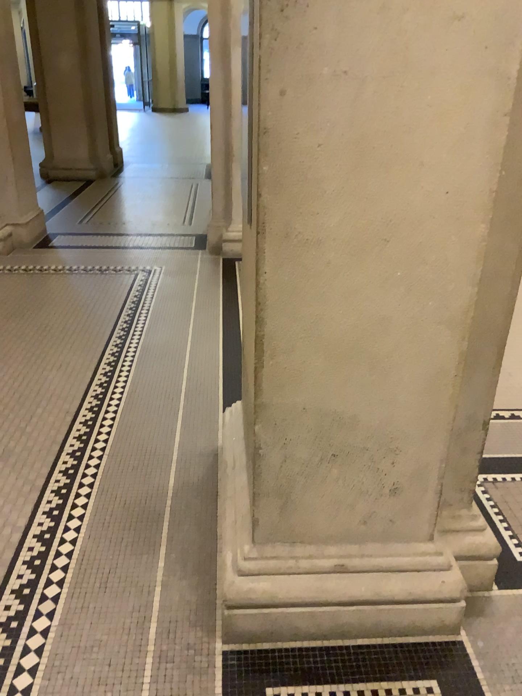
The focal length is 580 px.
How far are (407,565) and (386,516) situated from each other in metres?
0.17

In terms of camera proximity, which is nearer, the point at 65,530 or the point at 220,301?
the point at 65,530

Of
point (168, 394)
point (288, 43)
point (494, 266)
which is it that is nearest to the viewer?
point (288, 43)

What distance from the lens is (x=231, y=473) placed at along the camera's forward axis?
206 centimetres

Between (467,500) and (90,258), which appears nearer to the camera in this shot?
(467,500)

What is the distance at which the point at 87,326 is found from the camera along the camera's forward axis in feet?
12.5

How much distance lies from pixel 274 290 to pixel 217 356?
6.80 feet

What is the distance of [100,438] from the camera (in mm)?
2656

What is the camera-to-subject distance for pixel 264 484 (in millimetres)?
1604

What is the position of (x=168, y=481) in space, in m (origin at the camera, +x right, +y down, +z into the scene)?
(-0.38, 0.58, 2.39)

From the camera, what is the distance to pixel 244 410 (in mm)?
1529

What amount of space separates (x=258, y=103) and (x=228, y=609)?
1375mm

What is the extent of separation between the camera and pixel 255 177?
1.27 m

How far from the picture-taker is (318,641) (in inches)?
67.8

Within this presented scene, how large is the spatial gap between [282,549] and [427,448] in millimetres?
512

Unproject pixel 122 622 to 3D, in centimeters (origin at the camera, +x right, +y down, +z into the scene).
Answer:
(-42, 86, 177)

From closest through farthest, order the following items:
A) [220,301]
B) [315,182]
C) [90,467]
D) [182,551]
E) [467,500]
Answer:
[315,182], [467,500], [182,551], [90,467], [220,301]

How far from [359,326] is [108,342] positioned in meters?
2.46

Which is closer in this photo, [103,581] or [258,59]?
[258,59]

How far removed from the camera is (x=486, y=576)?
1.90 m

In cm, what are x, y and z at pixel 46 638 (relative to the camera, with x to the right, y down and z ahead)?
(-63, 88, 171)

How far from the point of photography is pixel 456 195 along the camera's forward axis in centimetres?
130

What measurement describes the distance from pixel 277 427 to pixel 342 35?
3.04 feet
